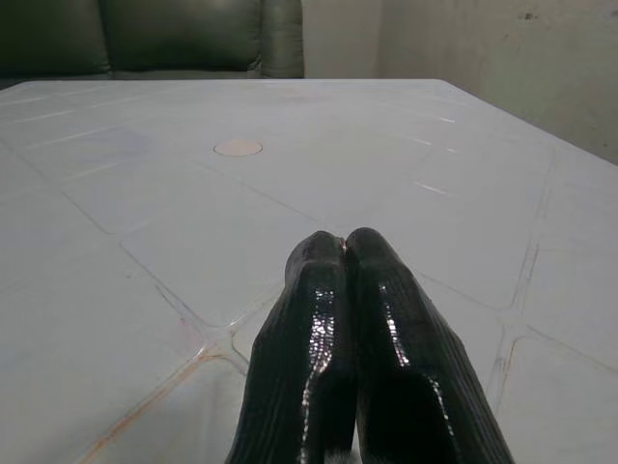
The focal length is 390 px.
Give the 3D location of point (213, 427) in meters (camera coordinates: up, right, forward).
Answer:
(-0.070, -0.033, 0.137)

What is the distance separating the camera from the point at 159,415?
14.1 cm

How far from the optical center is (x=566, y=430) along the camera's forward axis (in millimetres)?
137

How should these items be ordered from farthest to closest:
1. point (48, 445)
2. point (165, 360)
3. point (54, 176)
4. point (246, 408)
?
1. point (54, 176)
2. point (165, 360)
3. point (48, 445)
4. point (246, 408)

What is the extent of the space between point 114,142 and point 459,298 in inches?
14.61

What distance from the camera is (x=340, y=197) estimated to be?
29.9 cm

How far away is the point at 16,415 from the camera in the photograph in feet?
0.458

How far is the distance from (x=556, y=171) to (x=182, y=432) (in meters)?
0.367

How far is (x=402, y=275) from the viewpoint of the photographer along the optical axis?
73 mm

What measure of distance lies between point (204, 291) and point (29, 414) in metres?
0.083

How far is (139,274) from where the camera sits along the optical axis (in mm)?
210

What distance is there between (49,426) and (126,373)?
28 mm

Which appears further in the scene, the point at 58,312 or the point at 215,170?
the point at 215,170

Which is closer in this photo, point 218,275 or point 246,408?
point 246,408

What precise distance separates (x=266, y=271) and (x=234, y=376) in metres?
0.069

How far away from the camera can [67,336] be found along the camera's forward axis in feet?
0.558

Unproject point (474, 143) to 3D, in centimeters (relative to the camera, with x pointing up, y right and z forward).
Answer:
(9.2, 18.1, 42.4)

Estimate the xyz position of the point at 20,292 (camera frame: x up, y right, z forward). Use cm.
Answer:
(-3.2, -14.3, 19.5)

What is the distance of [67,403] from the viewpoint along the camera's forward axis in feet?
0.471

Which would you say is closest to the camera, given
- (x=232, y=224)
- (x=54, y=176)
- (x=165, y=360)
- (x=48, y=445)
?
(x=48, y=445)

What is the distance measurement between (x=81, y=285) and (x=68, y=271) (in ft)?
0.059

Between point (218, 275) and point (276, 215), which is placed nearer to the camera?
point (218, 275)

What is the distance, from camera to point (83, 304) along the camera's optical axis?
0.618 feet
